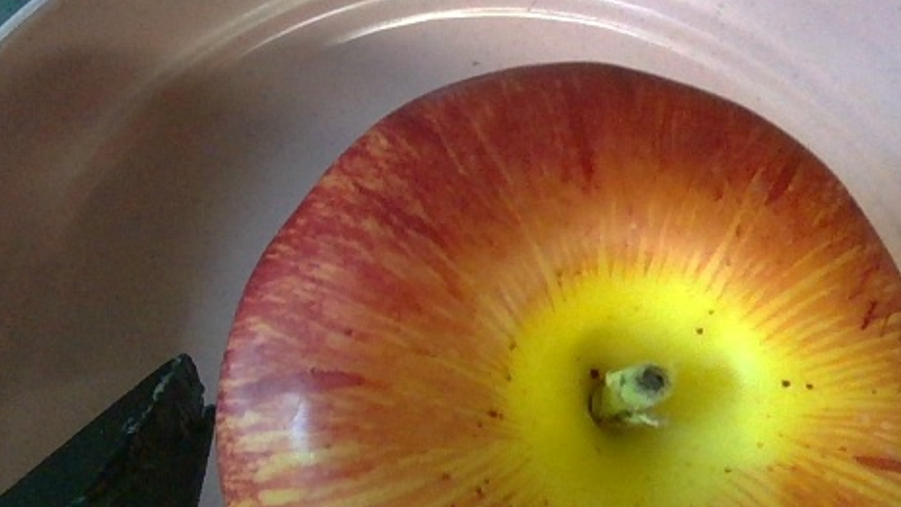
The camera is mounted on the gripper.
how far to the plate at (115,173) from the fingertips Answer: ~70 mm
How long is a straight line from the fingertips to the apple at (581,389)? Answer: ~34 mm
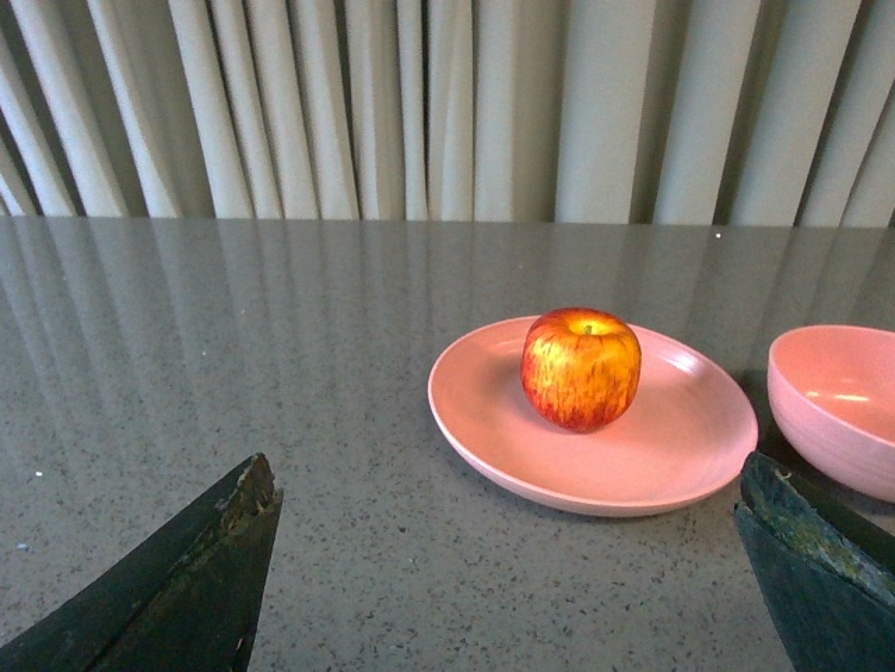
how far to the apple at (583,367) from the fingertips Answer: ~218 mm
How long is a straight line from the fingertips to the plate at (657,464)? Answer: ~247 mm
